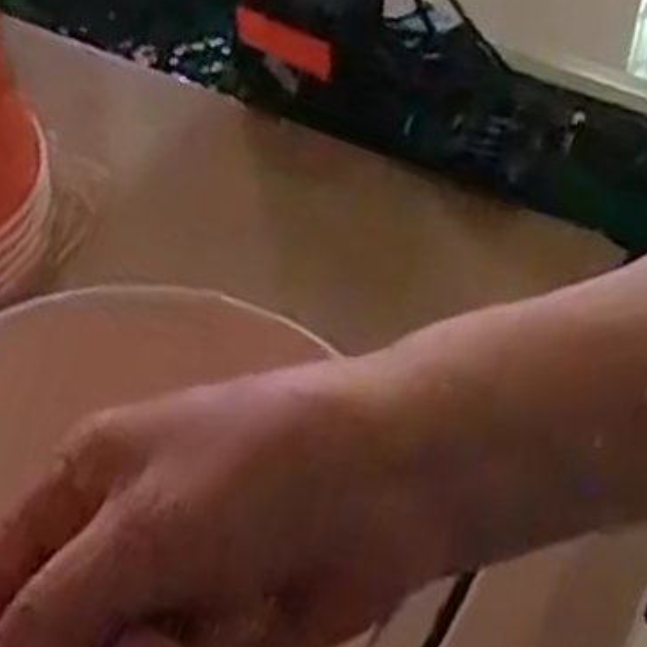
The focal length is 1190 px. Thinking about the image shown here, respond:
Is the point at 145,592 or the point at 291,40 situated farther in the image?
the point at 291,40

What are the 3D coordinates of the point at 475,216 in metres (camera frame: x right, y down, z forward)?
(0.081, -0.057, 0.635)

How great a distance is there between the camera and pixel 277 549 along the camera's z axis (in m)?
0.287

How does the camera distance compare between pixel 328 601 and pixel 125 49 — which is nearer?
pixel 328 601

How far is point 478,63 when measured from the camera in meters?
0.628

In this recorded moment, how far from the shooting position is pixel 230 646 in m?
0.291

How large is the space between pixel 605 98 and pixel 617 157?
6.9 centimetres

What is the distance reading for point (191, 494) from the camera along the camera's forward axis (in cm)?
27.9

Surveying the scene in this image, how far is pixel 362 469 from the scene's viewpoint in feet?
0.936

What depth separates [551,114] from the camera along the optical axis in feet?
2.042

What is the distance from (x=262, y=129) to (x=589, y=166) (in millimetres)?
185

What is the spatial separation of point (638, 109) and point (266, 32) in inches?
8.47

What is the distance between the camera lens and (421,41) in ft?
2.084

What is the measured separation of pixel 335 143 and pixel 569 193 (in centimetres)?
13.3

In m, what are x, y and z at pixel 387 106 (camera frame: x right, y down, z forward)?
(0.035, -0.118, 0.639)

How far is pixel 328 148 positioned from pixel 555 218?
0.133 metres

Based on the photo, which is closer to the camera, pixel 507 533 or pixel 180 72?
pixel 507 533

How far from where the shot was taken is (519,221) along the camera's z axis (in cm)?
62.4

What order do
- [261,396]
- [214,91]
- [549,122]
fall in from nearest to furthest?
[261,396], [549,122], [214,91]

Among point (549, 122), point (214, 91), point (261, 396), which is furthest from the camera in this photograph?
point (214, 91)

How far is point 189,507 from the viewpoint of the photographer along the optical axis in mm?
279

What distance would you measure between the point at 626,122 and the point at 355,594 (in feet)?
1.342

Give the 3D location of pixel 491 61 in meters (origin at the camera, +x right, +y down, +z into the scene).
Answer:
(0.089, -0.140, 0.629)
